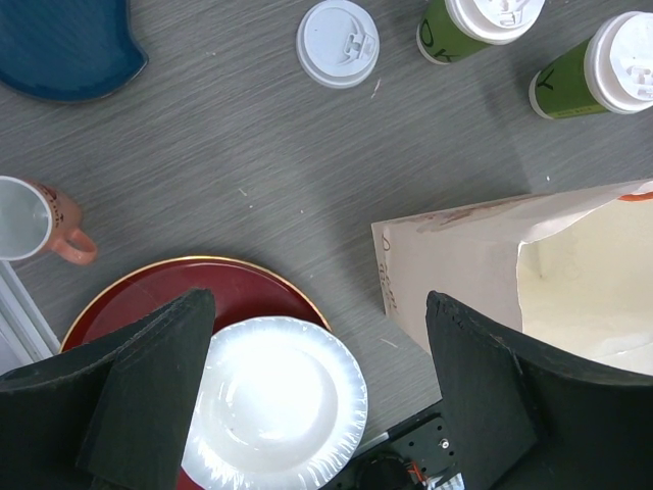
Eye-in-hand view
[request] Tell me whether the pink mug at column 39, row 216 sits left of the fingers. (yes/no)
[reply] Yes.
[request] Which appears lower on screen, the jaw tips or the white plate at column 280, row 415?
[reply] The white plate at column 280, row 415.
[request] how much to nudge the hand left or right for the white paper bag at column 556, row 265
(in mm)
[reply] Right 278mm.
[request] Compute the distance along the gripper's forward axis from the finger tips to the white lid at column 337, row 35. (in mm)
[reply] About 353mm.
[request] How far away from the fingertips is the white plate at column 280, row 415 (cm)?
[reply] About 34.5cm.
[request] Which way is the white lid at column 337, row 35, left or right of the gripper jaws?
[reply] Right.
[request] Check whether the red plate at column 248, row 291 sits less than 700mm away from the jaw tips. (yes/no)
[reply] Yes.
